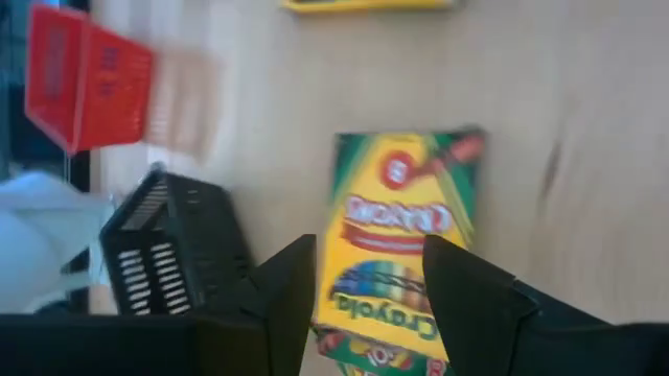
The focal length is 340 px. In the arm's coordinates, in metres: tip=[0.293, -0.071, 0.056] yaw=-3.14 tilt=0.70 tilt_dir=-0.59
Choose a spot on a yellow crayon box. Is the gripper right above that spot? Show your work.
Yellow crayon box: at (402, 197)
Where the gripper would land: (434, 233)
Error right in the picture ≈ -0.009 m
Error up in the picture ≈ 0.017 m
Picture right, in the arm's axes = (cos(yaw), sin(yaw)) = (cos(-3.14), sin(-3.14)) = (-1.000, -0.002)
Picture up, in the arm's axes = (-sin(yaw), cos(yaw)) = (0.002, -1.000)
Move = error right × picture right + error up × picture up = -0.009 × (-1.000, -0.002) + 0.017 × (0.002, -1.000) = (0.009, -0.017) m
Target = tip + move = (0.293, -0.071) + (0.009, -0.017) = (0.302, -0.088) m
Length of the move = √(0.009² + (-0.017)²) = 0.019 m
Lined up (within 0.02 m)? 0.019 < 0.02, so yes
